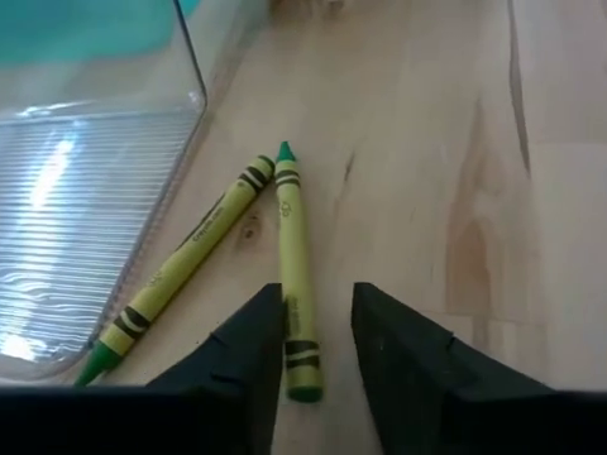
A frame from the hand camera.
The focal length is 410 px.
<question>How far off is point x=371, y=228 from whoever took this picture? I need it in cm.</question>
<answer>11.3 cm</answer>
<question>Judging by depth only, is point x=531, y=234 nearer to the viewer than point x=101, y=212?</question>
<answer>yes</answer>
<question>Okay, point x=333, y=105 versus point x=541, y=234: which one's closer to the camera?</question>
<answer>point x=541, y=234</answer>
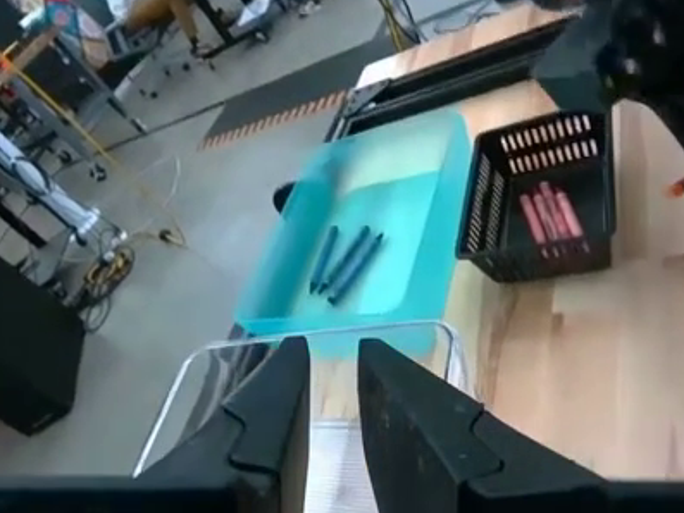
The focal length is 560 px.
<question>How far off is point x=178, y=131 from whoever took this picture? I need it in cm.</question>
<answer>389.5 cm</answer>
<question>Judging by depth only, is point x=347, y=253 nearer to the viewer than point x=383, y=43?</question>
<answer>yes</answer>
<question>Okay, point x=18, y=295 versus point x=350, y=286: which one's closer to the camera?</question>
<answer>point x=350, y=286</answer>
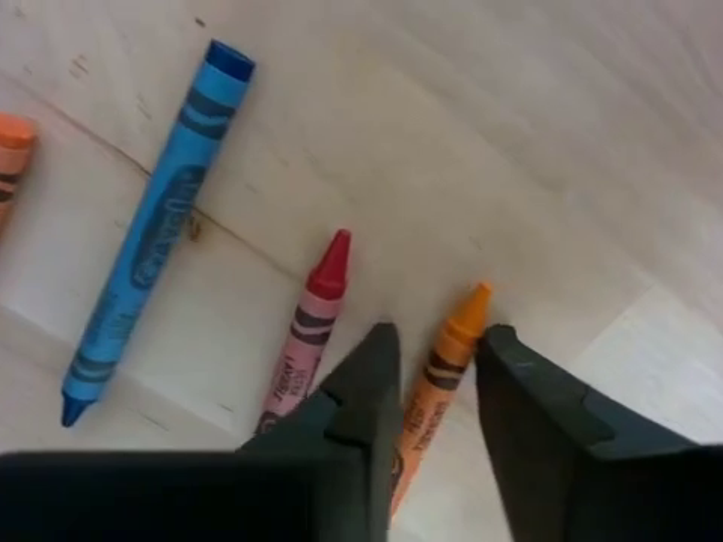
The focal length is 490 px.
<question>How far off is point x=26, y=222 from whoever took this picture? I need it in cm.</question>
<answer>9.6 cm</answer>
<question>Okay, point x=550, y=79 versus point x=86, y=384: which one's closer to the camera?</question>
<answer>point x=550, y=79</answer>
